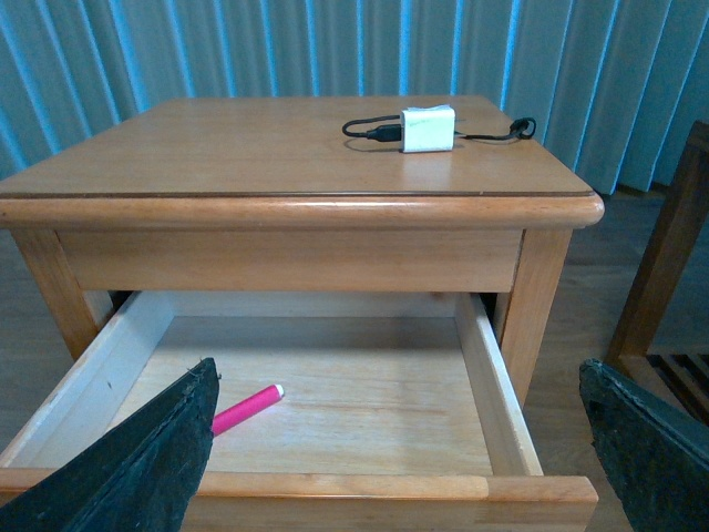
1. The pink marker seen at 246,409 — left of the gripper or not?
yes
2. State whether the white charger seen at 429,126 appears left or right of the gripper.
right
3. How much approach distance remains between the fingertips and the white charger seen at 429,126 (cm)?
33.1 centimetres
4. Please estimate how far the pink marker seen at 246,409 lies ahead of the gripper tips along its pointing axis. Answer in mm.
208 millimetres
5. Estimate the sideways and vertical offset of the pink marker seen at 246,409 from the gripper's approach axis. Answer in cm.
left: 10.8 centimetres / down: 24.0 centimetres
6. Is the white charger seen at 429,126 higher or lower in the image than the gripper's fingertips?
higher
